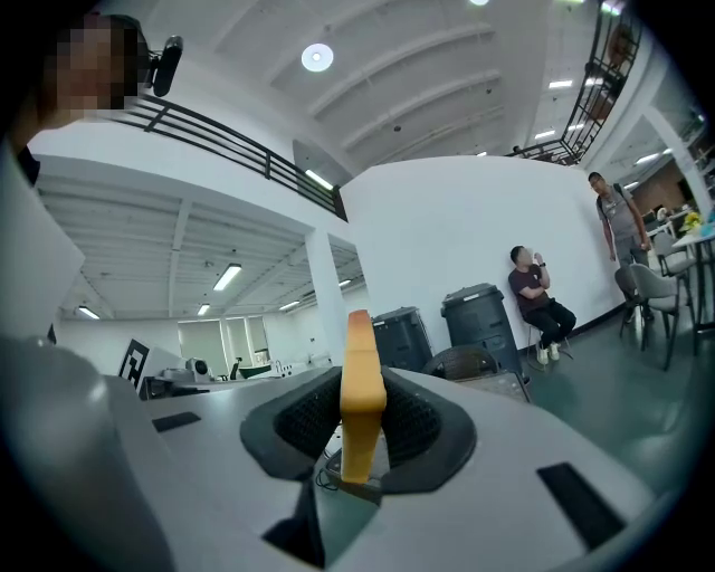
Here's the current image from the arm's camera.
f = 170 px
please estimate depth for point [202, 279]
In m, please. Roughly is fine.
2.65 m
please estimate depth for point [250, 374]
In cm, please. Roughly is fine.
447 cm
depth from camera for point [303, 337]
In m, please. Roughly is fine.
6.63 m
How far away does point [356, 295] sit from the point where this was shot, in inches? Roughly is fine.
215 in
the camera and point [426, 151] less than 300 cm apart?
no
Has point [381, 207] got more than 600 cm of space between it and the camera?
no
